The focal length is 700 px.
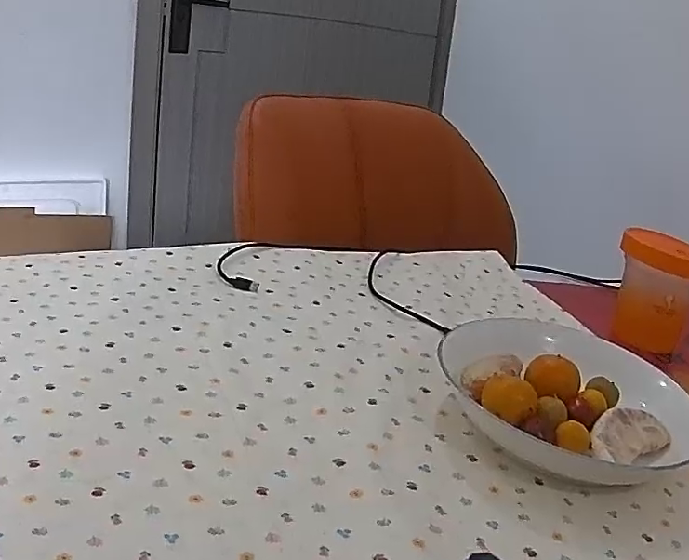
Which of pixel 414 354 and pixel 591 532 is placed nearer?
pixel 591 532

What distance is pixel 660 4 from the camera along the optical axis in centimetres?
118.2

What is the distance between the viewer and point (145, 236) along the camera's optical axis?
6.191 feet

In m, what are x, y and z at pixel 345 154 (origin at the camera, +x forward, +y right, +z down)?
(0.944, 0.004, -0.172)

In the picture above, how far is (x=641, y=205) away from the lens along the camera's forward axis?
1.288 meters

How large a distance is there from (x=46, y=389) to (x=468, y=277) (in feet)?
1.585

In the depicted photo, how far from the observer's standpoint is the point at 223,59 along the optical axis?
5.884 ft

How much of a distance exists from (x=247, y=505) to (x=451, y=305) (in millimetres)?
363

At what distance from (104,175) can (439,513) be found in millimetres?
1656

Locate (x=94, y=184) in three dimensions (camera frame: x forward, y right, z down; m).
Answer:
(1.787, -0.667, -0.274)

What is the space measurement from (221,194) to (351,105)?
39.90 inches

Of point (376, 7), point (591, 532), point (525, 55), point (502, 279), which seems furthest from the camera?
point (376, 7)

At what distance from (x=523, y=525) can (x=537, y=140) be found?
1379 mm

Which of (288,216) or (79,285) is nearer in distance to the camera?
(79,285)

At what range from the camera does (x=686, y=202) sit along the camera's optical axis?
1171mm

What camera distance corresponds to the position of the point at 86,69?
66.71 inches

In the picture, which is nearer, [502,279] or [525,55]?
[502,279]

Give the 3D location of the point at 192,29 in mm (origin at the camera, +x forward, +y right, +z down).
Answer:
(1738, -381, -680)

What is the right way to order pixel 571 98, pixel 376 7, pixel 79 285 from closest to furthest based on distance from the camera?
pixel 79 285, pixel 571 98, pixel 376 7

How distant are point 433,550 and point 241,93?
1.673 m

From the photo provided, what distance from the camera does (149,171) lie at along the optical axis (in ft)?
6.011

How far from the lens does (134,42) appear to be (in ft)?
5.622

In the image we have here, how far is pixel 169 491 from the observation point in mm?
350
